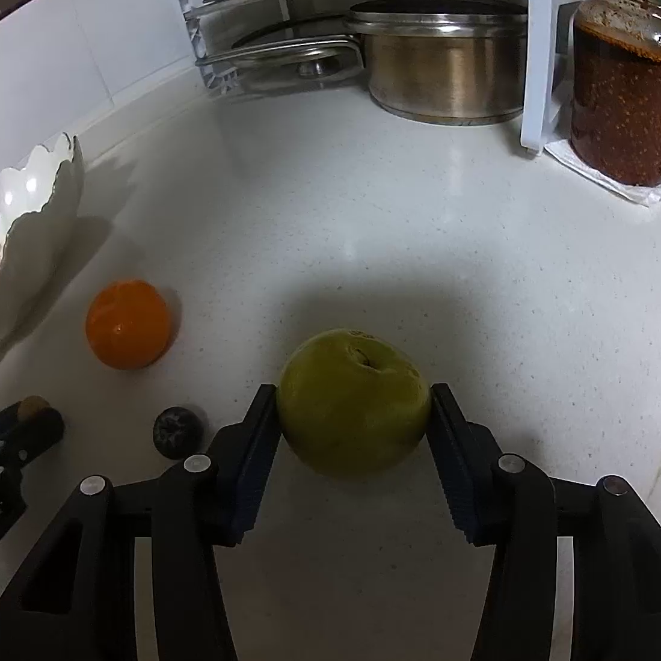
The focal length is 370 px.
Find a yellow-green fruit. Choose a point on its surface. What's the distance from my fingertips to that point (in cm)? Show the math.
Where the fingertips would meet: at (356, 394), depth ≈ 12.9 cm
Yellow-green fruit: at (352, 401), depth ≈ 9.3 cm
Ahead = object depth - fingertip depth = 9.3 - 12.9 = -3.6 cm
Right of the fingertips ≈ -0.1 cm
Down from the fingertips ≈ -0.9 cm
Straight-line distance = sqrt(ahead^2 + right^2 + down^2) = sqrt((-3.6)^2 + (-0.1)^2 + (-0.9)^2) = 3.7 cm
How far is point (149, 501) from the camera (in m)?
0.062
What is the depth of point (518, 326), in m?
0.149
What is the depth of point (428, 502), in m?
0.110
